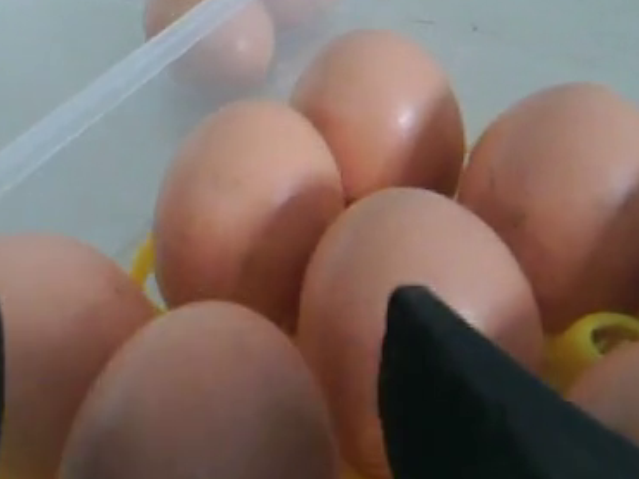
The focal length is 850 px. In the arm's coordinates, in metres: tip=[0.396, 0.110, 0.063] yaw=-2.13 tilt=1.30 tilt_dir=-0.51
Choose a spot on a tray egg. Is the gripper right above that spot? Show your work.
Tray egg: at (197, 431)
Where the gripper would land: (195, 344)
Gap right in the image ≈ 0.000 m
Gap up in the image ≈ -0.013 m
Image right, in the arm's axes = (cos(yaw), sin(yaw)) = (cos(-2.13), sin(-2.13)) = (-0.531, -0.848)
Image up, in the arm's axes = (-sin(yaw), cos(yaw)) = (0.848, -0.531)
Move = gap right × image right + gap up × image up = 0.000 × (-0.531, -0.848) + (-0.013) × (0.848, -0.531) = (-0.011, 0.007) m
New position = tip + move = (0.396, 0.110) + (-0.011, 0.007) = (0.385, 0.117) m
Distance to move = √((-0.011)² + 0.007²) = 0.013 m
Lined up (within 0.02 m)? 0.013 < 0.02, so yes
